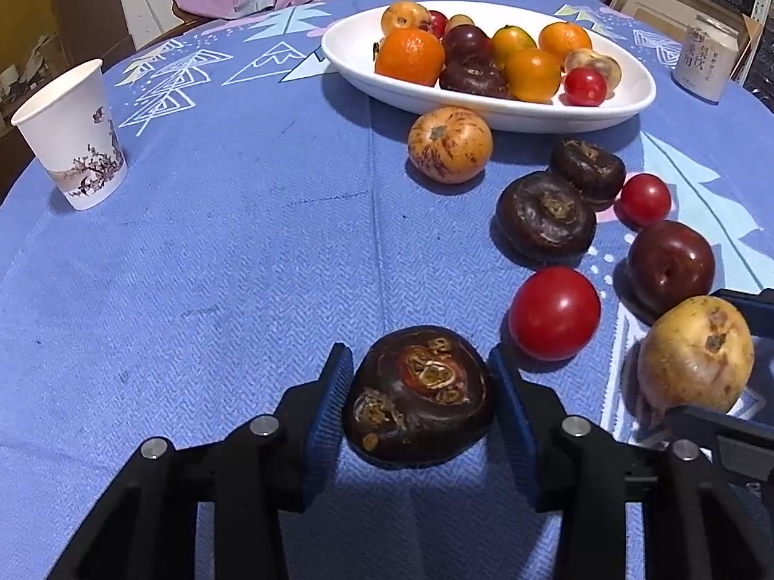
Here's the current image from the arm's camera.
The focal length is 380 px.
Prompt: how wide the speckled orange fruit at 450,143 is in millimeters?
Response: 41 mm.

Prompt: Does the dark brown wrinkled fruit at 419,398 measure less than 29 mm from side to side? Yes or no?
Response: No.

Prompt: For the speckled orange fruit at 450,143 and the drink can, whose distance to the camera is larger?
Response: The drink can.

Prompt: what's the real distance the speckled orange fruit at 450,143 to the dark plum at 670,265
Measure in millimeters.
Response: 107 mm.

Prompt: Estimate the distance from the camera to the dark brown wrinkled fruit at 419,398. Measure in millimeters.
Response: 98 mm.

